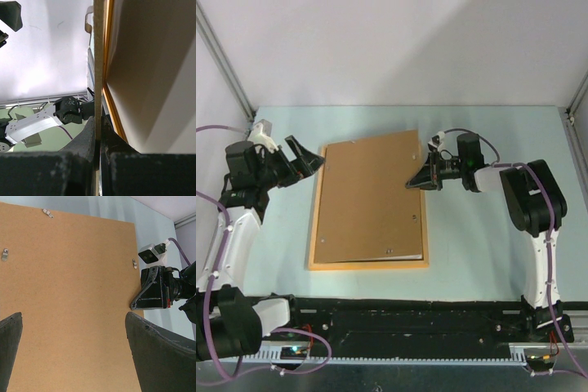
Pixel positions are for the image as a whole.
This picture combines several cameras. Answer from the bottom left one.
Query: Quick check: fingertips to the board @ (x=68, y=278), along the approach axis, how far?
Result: around 17.1 centimeters
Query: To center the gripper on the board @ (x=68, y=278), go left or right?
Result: left
